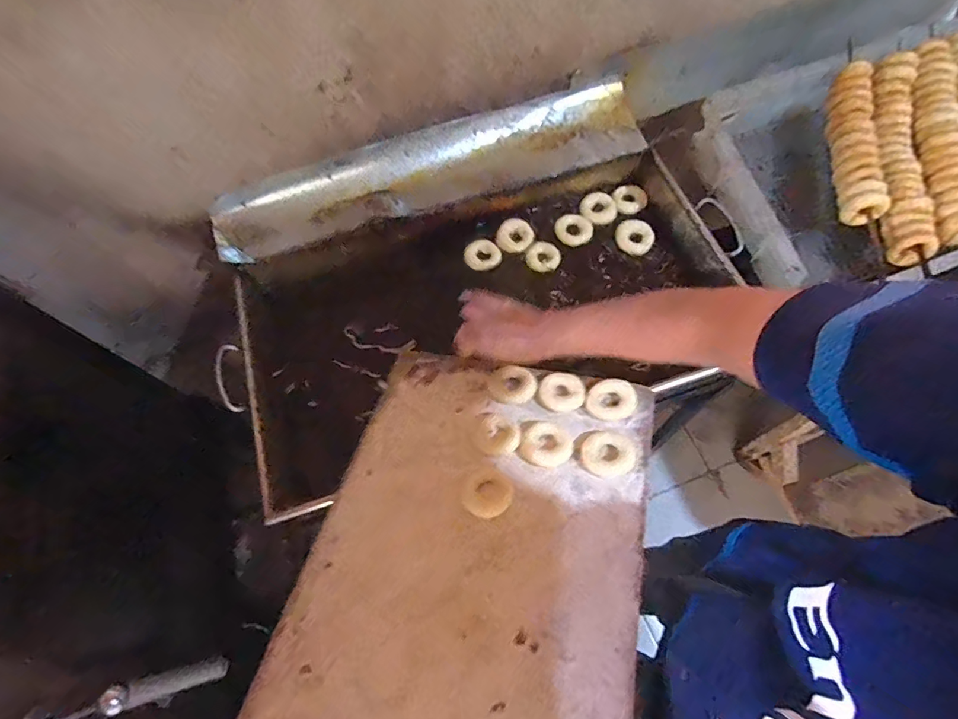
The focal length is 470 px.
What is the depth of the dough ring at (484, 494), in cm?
65.2
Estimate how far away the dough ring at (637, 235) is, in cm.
94.6
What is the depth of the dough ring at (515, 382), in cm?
75.0
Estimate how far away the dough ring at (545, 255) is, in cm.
94.2
